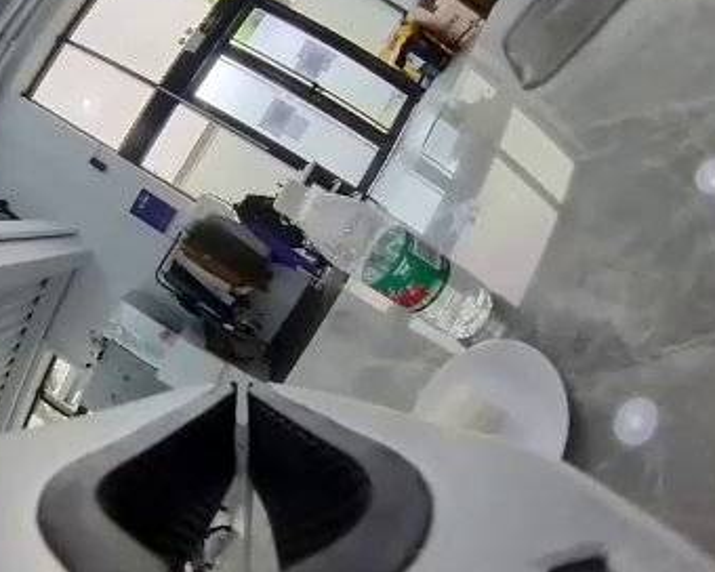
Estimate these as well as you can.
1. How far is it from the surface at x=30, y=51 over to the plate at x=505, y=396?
That's roughly 5.08 m.
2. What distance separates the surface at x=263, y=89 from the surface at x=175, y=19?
Roughly 1.55 m in a straight line.
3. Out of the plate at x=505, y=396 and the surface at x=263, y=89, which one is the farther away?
The surface at x=263, y=89.
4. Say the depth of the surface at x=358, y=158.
Looks like 3.79 m.
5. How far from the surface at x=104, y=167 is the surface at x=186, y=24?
About 2.17 m apart.
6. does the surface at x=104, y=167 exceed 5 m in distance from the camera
no
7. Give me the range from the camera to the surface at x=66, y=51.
Estimated at 2.19 m.
